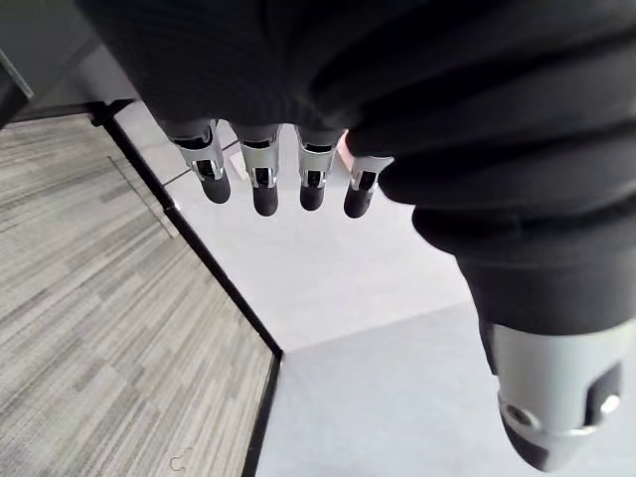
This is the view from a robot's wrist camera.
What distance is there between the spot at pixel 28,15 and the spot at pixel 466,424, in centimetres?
125.8 cm
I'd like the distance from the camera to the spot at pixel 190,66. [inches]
2.6 in
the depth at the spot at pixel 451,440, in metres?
0.807 m
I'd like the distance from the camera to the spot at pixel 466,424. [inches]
32.5 in
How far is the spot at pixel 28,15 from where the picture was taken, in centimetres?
44.7 cm
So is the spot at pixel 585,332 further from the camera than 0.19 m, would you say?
no
